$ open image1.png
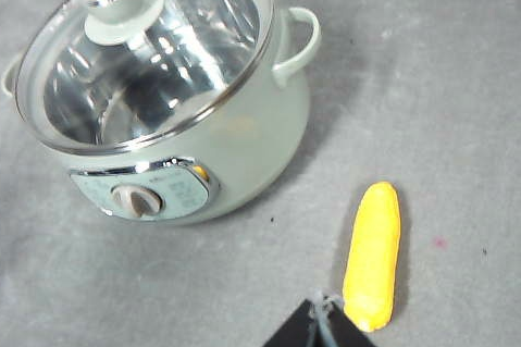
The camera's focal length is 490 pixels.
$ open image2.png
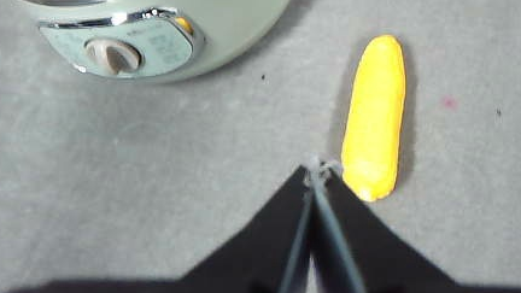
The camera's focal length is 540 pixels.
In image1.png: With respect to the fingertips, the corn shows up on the right side of the frame.
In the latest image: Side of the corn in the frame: right.
